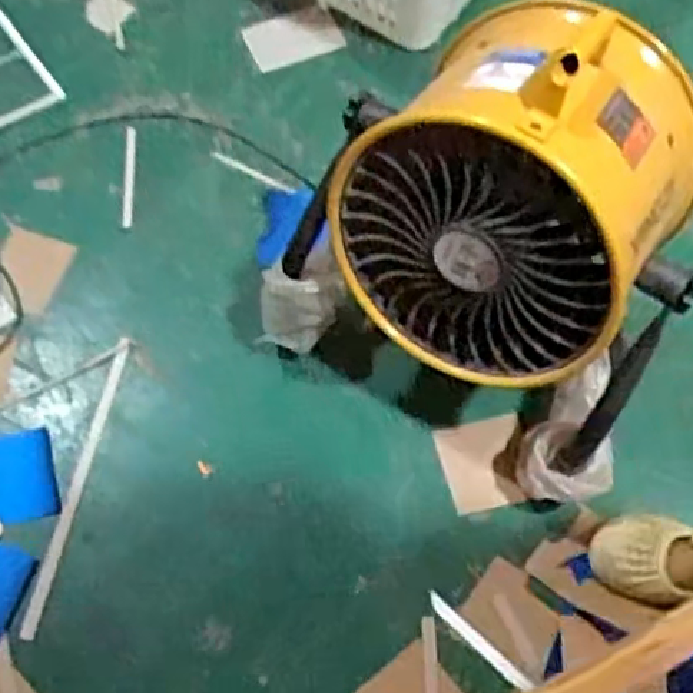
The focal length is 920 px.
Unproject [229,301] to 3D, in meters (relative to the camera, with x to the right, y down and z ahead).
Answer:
(-0.157, -0.060, 1.231)

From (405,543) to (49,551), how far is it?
433 millimetres

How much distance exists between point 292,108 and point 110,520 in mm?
674

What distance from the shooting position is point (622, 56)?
941 mm

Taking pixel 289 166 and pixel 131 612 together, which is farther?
pixel 289 166

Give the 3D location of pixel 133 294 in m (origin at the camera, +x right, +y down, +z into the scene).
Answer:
(-0.288, -0.070, 1.243)

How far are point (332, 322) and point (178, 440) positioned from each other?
243 millimetres

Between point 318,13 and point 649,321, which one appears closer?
point 649,321

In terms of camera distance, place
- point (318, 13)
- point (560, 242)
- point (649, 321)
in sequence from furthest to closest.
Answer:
point (318, 13)
point (649, 321)
point (560, 242)

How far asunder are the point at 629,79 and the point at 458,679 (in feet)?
2.220

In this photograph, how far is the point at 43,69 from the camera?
54.55 inches

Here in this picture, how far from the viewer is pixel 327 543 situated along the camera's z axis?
1.096 metres

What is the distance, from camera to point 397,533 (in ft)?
3.650

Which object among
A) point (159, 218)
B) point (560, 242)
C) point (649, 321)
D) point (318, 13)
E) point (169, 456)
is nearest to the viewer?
point (560, 242)

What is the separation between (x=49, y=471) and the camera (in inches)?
44.32

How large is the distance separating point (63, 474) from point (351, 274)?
0.439 metres

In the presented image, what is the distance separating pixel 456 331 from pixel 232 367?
0.310 m

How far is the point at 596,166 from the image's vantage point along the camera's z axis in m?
0.863

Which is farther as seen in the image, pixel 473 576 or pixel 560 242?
pixel 473 576

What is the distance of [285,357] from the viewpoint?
46.57 inches

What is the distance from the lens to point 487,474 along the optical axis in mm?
1150

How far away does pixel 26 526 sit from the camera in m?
1.097

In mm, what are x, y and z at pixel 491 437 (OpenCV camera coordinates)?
(187, 118, 1180)
